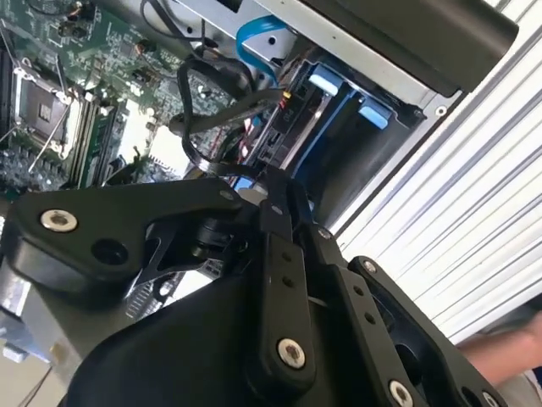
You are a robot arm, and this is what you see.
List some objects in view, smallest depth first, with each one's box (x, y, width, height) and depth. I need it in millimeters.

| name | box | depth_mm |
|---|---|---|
| blue flat cable | [235, 15, 52, 71] | 164 |
| green motherboard | [0, 0, 232, 190] | 345 |

